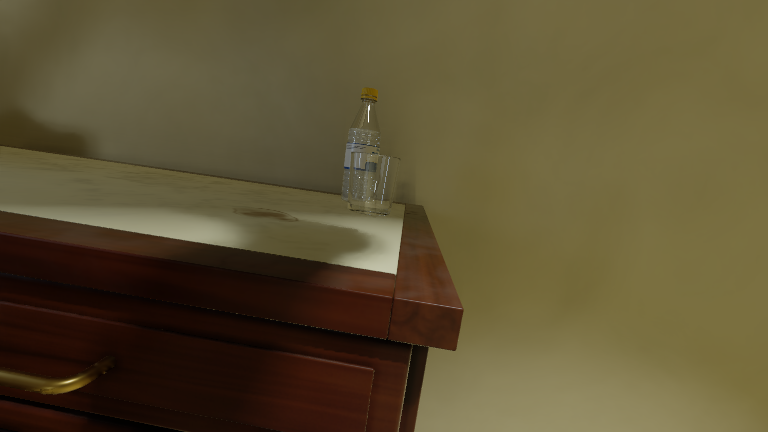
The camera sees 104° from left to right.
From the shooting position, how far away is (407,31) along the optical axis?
0.707m

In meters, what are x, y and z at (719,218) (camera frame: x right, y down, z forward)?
(0.780, 0.006, 0.709)

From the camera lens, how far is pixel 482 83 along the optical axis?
2.329ft

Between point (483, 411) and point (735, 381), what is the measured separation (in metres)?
0.620

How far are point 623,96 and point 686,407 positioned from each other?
0.799 metres

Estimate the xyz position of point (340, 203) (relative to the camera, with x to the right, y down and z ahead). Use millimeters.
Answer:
(-79, -23, 557)

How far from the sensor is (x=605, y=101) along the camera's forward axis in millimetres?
694

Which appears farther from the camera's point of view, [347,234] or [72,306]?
[347,234]

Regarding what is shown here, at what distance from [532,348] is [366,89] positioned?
0.748 m

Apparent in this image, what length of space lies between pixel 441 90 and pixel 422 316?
656 mm

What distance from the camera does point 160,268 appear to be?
190mm

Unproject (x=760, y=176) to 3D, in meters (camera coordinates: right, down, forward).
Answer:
(0.851, -0.089, 0.689)

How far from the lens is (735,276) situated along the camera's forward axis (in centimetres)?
72.4

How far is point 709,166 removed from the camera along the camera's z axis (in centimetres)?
69.5

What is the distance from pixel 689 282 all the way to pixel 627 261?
0.154 metres

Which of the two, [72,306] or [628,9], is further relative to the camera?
[628,9]

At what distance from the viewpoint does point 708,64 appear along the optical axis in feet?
2.186

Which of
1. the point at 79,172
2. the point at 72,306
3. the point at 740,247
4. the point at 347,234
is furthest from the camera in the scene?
the point at 740,247

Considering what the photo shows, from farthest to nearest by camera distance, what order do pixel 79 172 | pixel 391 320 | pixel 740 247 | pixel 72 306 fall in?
pixel 740 247
pixel 79 172
pixel 72 306
pixel 391 320

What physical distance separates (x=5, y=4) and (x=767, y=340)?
81.55 inches

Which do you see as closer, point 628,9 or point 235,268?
point 235,268

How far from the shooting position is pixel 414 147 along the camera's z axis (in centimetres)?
74.3

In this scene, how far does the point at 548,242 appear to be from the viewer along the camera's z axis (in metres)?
0.749
